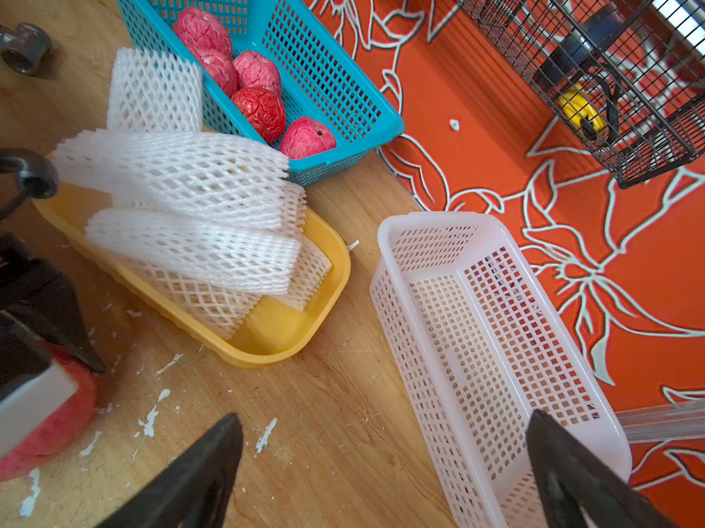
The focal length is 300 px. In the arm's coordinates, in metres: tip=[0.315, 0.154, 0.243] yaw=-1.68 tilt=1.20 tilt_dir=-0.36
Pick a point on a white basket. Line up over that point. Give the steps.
White basket: pixel (485, 350)
Spot straight below the gripper: (243, 475)
Offset right in the picture ≈ 0.316 m
Offset up in the picture ≈ 0.164 m
Picture right, in the arm's axes = (cos(yaw), sin(yaw)) = (cos(-1.68), sin(-1.68)) = (-0.109, -0.994)
Picture up, in the arm's axes = (-sin(yaw), cos(yaw)) = (0.994, -0.109)
Move = offset right × picture right + offset up × picture up = 0.316 × (-0.109, -0.994) + 0.164 × (0.994, -0.109) = (0.129, -0.332) m
Target = tip + move = (0.315, 0.154) + (0.129, -0.332) = (0.444, -0.178) m
Length of the move = √(0.129² + (-0.332)²) = 0.356 m
Lined up already (within 0.02 m)? 0.356 ≥ 0.02, so no
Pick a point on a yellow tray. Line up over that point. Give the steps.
Yellow tray: pixel (276, 332)
Spot straight below the gripper: (243, 475)
Offset right in the picture ≈ -0.003 m
Offset up in the picture ≈ 0.117 m
Picture right, in the arm's axes = (cos(yaw), sin(yaw)) = (cos(-1.68), sin(-1.68)) = (-0.109, -0.994)
Picture up, in the arm's axes = (-sin(yaw), cos(yaw)) = (0.994, -0.109)
Move = offset right × picture right + offset up × picture up = -0.003 × (-0.109, -0.994) + 0.117 × (0.994, -0.109) = (0.117, -0.010) m
Target = tip + move = (0.315, 0.154) + (0.117, -0.010) = (0.432, 0.144) m
Length of the move = √(0.117² + (-0.010)²) = 0.117 m
Lined up already (within 0.02 m)? 0.117 ≥ 0.02, so no
